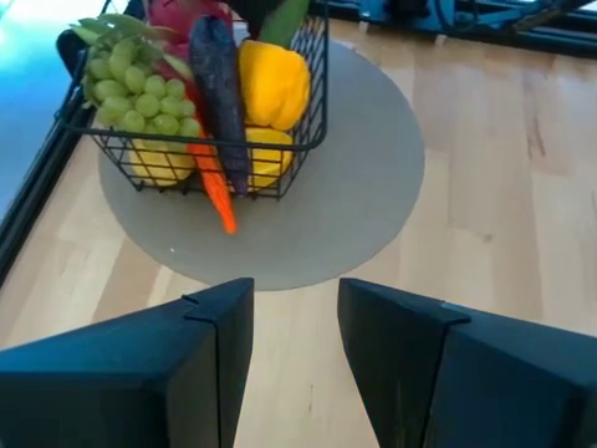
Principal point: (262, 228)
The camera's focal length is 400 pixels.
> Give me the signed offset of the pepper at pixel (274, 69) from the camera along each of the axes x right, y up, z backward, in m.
(0.011, 0.148, -0.373)
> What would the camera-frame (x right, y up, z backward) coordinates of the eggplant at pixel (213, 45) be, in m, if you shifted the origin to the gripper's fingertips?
(-0.055, 0.186, -0.256)
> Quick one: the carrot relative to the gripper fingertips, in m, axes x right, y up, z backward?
(-0.065, 0.083, -0.276)
